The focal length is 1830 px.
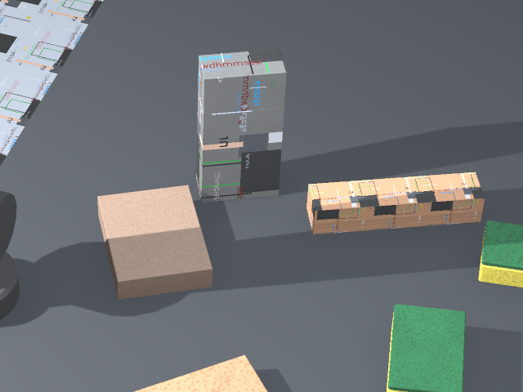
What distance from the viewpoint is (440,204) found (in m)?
1.96

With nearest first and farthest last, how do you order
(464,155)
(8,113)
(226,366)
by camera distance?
(226,366)
(464,155)
(8,113)

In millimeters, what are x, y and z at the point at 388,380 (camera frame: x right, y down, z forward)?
(123, 178, 1767)

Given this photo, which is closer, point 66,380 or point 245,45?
point 66,380

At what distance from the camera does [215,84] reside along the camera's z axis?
187.5 cm

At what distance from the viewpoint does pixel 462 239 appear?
1.96 m

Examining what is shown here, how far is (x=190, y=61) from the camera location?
2.16 meters

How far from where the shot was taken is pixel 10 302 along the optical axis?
184.7 cm

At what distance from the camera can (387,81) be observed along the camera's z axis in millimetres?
2151

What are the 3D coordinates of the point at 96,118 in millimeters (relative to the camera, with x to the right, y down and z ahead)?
(-188, -89, 2083)

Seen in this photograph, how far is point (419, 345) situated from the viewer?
1800mm

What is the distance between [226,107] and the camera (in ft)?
6.23

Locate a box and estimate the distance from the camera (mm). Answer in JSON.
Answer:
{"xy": [395, 202], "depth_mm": 1947}

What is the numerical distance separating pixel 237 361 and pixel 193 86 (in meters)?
0.45

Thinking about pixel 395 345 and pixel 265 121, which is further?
pixel 265 121

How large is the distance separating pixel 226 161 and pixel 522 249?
32.6 cm

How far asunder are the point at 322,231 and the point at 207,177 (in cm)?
13.5

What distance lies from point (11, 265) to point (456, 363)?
460mm
